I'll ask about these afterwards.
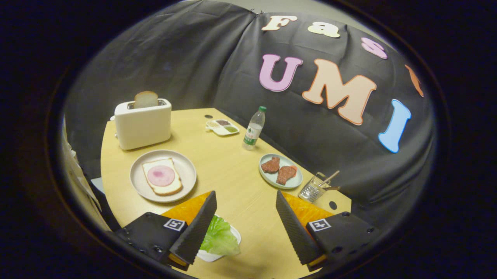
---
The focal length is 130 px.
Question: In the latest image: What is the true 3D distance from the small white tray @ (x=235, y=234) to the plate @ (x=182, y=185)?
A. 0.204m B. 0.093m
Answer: A. 0.204m

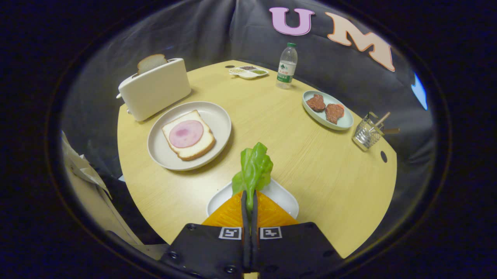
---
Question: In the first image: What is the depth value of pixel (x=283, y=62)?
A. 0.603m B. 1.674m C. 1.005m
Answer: A. 0.603m

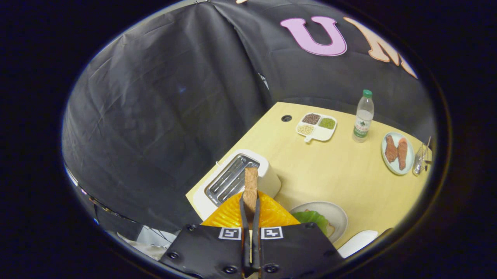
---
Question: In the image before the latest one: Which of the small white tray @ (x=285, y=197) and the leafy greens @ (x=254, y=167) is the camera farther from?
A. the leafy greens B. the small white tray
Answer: B. the small white tray

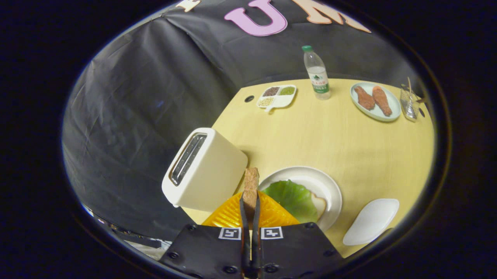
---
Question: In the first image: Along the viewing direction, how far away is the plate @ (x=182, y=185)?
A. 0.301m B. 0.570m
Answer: A. 0.301m

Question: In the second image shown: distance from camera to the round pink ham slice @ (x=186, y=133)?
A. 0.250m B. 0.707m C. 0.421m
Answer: A. 0.250m

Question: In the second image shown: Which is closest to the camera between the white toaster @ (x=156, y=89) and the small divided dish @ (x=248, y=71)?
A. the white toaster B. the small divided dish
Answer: A. the white toaster

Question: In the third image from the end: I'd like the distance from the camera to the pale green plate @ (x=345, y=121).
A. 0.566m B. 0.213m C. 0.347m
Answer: C. 0.347m

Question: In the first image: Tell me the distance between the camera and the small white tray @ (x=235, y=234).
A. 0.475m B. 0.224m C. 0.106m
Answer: B. 0.224m

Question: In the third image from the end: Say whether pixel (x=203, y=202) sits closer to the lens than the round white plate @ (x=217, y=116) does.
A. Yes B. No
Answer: A. Yes

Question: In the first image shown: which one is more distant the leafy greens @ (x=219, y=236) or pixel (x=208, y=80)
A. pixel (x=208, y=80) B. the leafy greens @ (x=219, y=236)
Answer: A. pixel (x=208, y=80)

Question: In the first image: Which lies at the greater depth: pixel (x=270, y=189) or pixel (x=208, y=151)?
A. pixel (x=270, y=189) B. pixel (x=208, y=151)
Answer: B. pixel (x=208, y=151)

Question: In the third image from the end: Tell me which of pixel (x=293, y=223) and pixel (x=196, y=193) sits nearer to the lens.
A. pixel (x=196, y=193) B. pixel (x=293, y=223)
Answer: B. pixel (x=293, y=223)

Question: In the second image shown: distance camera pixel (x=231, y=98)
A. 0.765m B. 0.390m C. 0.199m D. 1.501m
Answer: B. 0.390m

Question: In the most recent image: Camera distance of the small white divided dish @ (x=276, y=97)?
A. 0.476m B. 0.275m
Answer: A. 0.476m

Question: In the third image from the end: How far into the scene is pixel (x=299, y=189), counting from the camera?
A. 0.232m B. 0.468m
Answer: A. 0.232m

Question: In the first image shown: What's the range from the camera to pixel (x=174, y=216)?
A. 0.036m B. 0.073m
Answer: B. 0.073m

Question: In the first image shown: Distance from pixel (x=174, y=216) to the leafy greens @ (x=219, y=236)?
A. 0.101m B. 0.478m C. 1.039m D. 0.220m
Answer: D. 0.220m

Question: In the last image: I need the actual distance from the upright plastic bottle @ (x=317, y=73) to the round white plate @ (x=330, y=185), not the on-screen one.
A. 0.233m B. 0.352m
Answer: B. 0.352m

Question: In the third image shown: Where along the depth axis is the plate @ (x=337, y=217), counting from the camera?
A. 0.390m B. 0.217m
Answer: B. 0.217m

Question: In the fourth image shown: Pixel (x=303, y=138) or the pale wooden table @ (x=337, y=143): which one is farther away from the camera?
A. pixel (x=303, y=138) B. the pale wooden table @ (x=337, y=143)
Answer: A. pixel (x=303, y=138)

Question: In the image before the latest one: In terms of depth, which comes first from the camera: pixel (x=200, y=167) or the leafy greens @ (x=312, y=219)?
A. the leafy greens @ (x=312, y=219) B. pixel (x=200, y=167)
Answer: A. the leafy greens @ (x=312, y=219)

